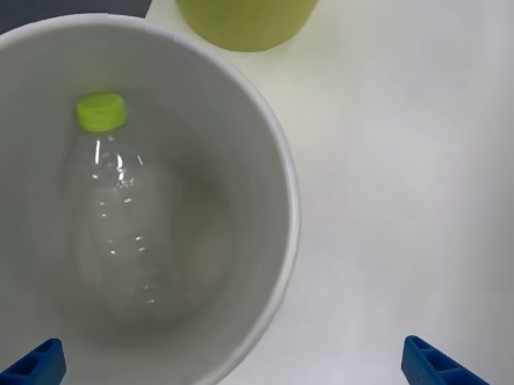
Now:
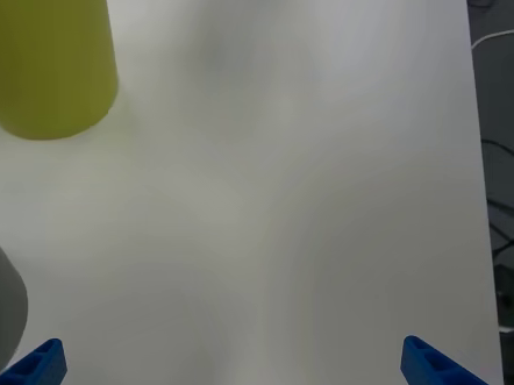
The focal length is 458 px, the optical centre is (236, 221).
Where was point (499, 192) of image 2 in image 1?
out of view
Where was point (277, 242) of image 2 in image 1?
[468, 209]
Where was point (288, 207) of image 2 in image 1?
[484, 172]
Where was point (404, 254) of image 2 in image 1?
out of view
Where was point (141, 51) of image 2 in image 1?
out of view
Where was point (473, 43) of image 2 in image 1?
out of view
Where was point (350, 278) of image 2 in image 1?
out of view
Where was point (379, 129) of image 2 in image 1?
out of view
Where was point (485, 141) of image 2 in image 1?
out of view
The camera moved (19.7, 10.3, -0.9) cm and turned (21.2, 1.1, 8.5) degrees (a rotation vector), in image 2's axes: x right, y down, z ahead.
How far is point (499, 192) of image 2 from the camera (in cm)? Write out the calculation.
In image 1: out of view, so can't triangulate
Estimated depth ≈ 137.3 cm
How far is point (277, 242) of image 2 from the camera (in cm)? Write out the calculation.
In image 1: (468, 209)
Lens distortion: small
With the camera's turn undone = (468, 209) rotated by (-21.2, -1.1, -8.5) degrees = (476, 347)
Shift in x = 476 - 277 = 199 px
Pixels from centre = 476 - 236 = 240 px
Depth = (focal length · move right - pixels from centre · move ahead) / shift = (458 · 19.7 - 240 · (-0.9)) / 199 = (9022.6 - (-216)) / 199 = 9238.6 / 199 = 46.4 cm
